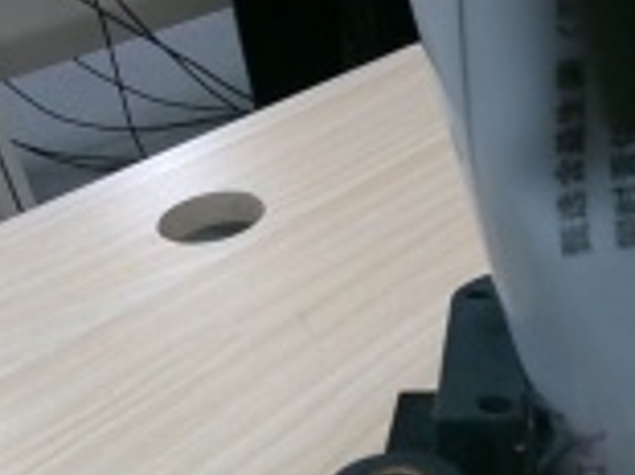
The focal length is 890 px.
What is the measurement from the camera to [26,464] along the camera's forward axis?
316mm

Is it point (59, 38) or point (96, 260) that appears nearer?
point (96, 260)

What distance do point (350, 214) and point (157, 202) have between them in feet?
0.33

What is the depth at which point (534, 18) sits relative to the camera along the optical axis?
61 mm

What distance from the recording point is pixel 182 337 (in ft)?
1.19

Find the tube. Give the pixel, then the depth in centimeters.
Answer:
[591,300], 7.2 centimeters

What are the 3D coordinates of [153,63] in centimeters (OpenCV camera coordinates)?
(-32.1, -35.6, 198.0)

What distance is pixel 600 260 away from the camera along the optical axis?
0.07m

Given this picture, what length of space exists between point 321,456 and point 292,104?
0.30m

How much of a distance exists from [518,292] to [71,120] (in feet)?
6.99

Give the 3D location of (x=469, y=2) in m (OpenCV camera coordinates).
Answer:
(0.011, -0.017, 0.063)

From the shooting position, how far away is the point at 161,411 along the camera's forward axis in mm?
326

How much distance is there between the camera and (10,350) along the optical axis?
0.38 metres

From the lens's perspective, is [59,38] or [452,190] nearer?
[452,190]

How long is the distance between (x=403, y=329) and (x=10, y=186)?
57.97 inches

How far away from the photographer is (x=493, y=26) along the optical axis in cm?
6.3

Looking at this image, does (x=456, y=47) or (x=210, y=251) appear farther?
(x=210, y=251)

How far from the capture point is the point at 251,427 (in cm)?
31.0
